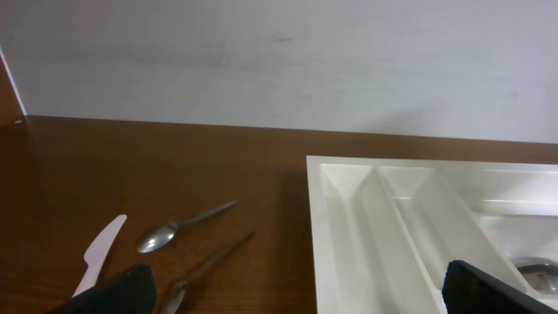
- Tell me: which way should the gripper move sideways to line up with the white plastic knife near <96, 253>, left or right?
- Left.
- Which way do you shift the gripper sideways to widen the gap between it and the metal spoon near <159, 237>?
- Right.
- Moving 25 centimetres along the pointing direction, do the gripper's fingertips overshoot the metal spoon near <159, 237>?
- Yes.
